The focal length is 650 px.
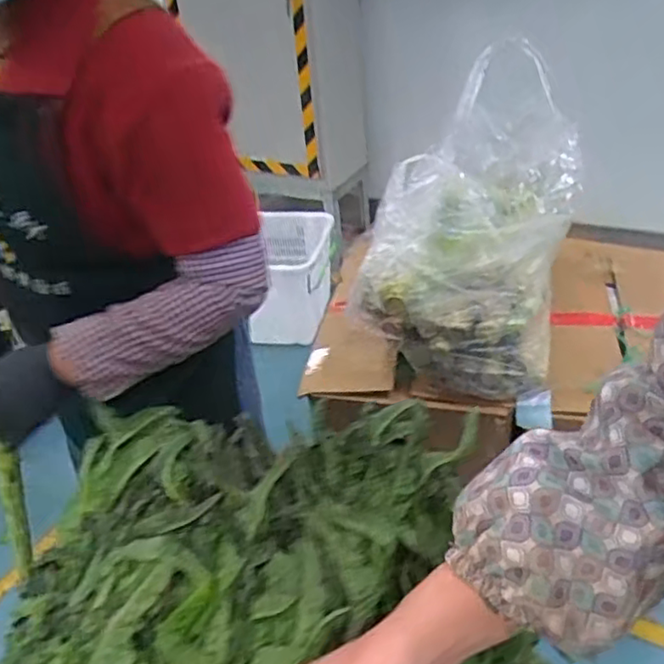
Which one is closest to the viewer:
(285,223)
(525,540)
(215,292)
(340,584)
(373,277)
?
(525,540)

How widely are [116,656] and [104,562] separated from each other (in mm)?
111

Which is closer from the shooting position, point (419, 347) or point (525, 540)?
point (525, 540)

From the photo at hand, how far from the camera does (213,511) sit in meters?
0.657

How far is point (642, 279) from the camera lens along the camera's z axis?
63.84 inches

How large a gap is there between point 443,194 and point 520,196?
147 mm

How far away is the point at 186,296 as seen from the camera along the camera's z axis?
77.4cm

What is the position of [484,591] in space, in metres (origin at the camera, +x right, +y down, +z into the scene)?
(0.095, 0.162, 0.408)

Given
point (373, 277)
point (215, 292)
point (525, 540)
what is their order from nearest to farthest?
point (525, 540)
point (215, 292)
point (373, 277)

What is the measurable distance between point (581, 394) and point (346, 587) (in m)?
0.791

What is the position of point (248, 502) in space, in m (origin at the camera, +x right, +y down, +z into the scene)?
(-0.081, 0.166, 0.637)

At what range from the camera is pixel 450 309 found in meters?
1.156

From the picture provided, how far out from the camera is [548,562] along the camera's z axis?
38.4 centimetres

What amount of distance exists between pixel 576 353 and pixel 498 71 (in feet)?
1.989

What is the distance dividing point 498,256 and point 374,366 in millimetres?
353

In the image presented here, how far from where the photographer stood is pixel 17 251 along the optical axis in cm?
82.5

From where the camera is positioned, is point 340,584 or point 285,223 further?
point 285,223

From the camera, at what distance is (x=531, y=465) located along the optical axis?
0.419 m

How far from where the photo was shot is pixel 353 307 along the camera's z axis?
1.276m

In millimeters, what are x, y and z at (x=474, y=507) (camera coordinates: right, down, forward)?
(92, 113, 420)

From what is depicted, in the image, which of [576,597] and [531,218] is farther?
[531,218]

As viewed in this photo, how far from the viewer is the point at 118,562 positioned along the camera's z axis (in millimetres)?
656

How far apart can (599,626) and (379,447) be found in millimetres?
288
